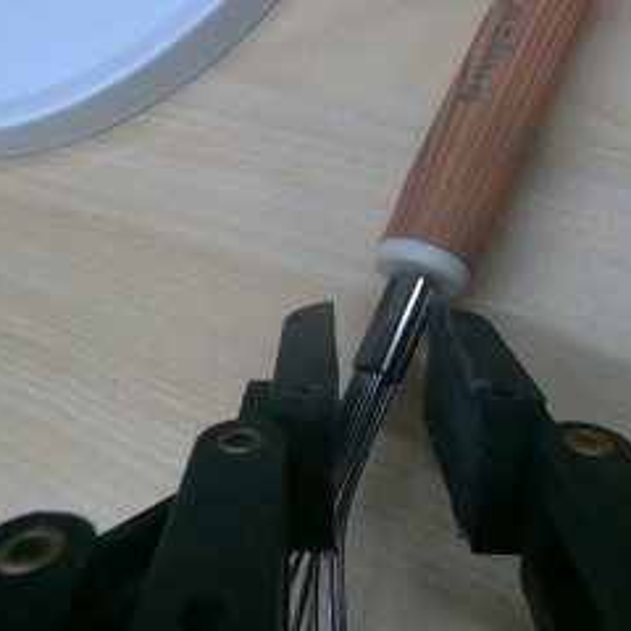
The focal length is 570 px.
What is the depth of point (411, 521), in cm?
11.3
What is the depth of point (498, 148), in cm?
9.3
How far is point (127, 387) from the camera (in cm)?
14.1
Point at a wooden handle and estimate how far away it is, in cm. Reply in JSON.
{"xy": [458, 177], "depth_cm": 9.2}
